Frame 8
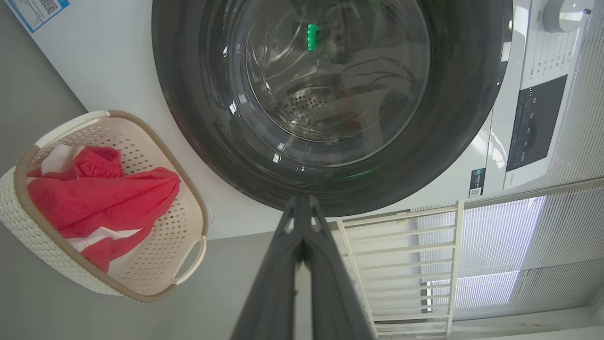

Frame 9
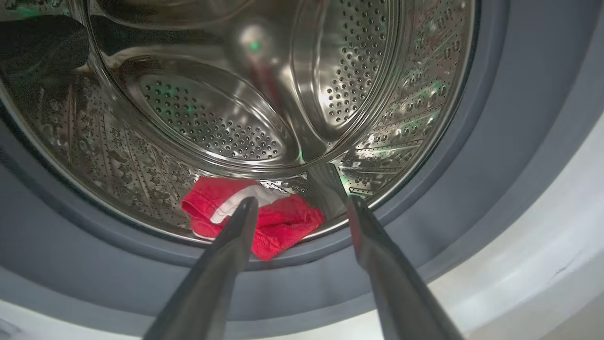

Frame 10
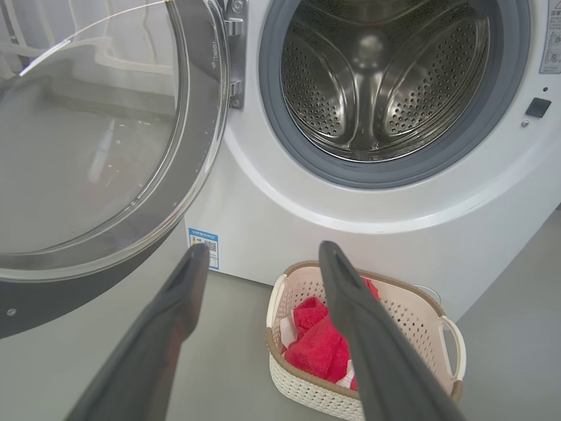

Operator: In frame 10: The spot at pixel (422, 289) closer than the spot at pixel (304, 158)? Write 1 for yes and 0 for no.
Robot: 0
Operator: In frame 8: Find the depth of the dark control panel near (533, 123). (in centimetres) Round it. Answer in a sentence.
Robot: The photo places the dark control panel near (533, 123) at a depth of 36 centimeters.
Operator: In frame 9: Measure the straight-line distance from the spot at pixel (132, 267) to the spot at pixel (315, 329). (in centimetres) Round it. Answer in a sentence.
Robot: The vector from the spot at pixel (132, 267) to the spot at pixel (315, 329) has a length of 15 centimeters.
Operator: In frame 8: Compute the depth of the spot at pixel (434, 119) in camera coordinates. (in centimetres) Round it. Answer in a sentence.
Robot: The spot at pixel (434, 119) is at a depth of 34 centimeters.
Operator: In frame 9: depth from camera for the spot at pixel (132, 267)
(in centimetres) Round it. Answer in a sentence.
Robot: The range from the camera to the spot at pixel (132, 267) is 18 centimeters.
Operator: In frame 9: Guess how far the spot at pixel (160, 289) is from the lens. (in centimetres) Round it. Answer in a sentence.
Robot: The spot at pixel (160, 289) sits 18 centimeters from the camera.
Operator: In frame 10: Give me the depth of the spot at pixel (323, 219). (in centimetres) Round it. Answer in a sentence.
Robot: Relative to the camera, the spot at pixel (323, 219) sits at a depth of 52 centimeters.
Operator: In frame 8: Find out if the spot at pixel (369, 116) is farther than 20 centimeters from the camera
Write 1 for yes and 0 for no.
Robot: 1
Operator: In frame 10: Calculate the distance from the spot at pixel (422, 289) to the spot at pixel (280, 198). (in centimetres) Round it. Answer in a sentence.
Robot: The distance of the spot at pixel (422, 289) from the spot at pixel (280, 198) is about 32 centimeters.
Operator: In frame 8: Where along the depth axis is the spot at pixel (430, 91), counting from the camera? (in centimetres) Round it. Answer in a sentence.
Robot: The depth of the spot at pixel (430, 91) is 33 centimeters.
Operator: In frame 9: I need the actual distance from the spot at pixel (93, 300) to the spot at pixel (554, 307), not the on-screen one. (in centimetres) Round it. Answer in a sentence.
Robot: The spot at pixel (93, 300) and the spot at pixel (554, 307) sit about 32 centimeters from each other.
